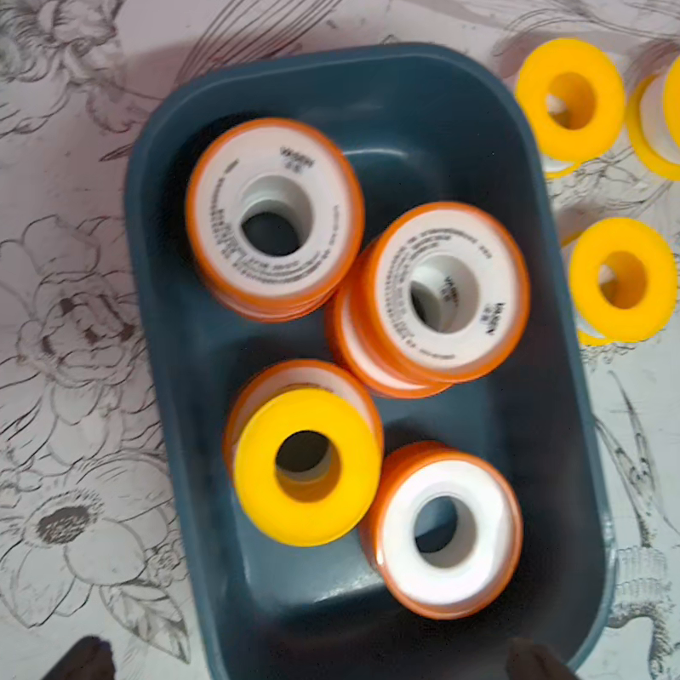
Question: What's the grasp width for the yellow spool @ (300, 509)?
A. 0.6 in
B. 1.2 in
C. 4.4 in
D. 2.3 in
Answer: D.

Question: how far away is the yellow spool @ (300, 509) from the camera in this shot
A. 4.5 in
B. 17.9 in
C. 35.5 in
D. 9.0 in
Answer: D.

